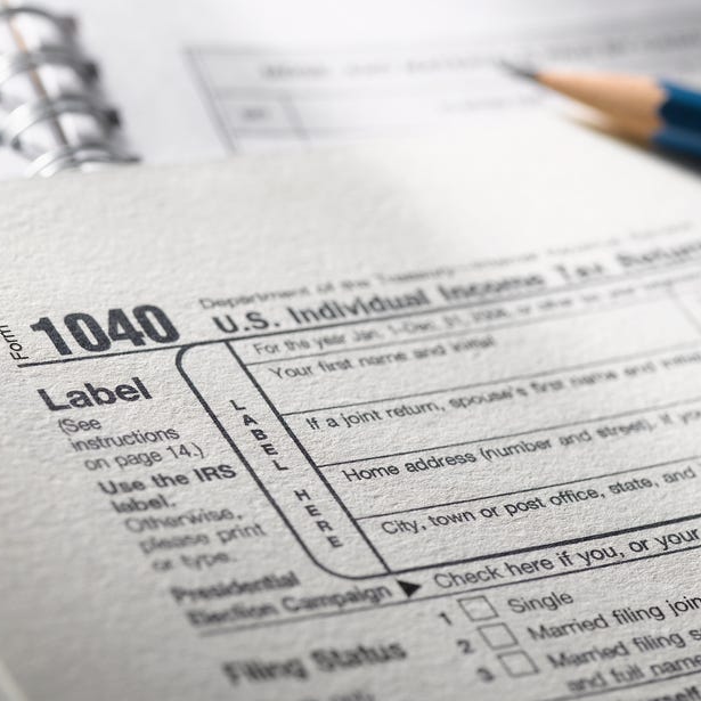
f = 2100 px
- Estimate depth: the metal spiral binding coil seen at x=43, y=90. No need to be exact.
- That's 10 inches.
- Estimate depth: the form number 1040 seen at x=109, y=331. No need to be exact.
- That's 9 inches.
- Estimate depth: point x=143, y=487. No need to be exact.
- That's 9 inches.
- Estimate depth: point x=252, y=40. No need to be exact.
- That's 11 inches.
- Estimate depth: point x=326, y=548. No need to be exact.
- That's 9 inches.
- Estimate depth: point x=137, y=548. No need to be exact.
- That's 8 inches.
